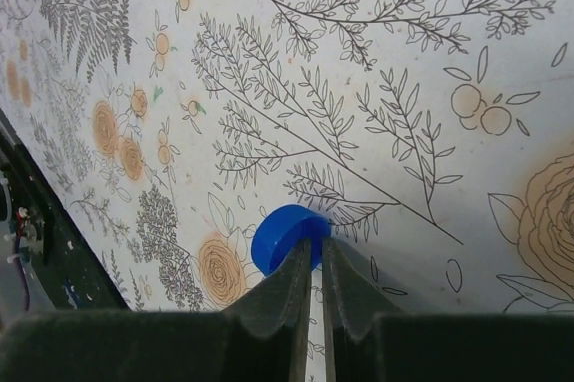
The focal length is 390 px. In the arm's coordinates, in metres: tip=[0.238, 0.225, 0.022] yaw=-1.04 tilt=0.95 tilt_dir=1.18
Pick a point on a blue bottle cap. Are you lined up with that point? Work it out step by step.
Blue bottle cap: at (292, 223)
Going straight down, the gripper lands at: (316, 245)
Error right in the image ≈ -0.003 m
Error up in the image ≈ 0.010 m
Image right, in the arm's axes = (cos(yaw), sin(yaw)) = (cos(-1.04), sin(-1.04)) = (0.506, -0.862)
Image up, in the arm's axes = (-sin(yaw), cos(yaw)) = (0.862, 0.506)
Move = error right * image right + error up * image up = -0.003 * (0.506, -0.862) + 0.010 * (0.862, 0.506) = (0.007, 0.008) m
Target = tip + move = (0.238, 0.225) + (0.007, 0.008) = (0.245, 0.233) m
Length of the move = sqrt(0.007^2 + 0.008^2) = 0.011 m
Lined up (within 0.02 m)? 0.011 < 0.02, so yes
